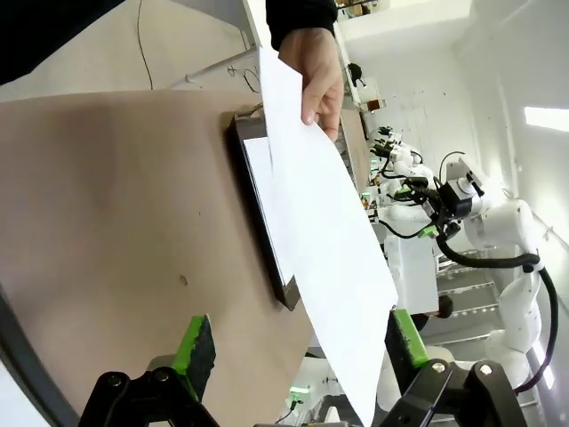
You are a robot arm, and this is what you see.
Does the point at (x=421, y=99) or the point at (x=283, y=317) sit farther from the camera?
the point at (x=421, y=99)

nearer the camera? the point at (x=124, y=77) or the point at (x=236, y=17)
the point at (x=124, y=77)

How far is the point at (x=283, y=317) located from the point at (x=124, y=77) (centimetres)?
143 centimeters

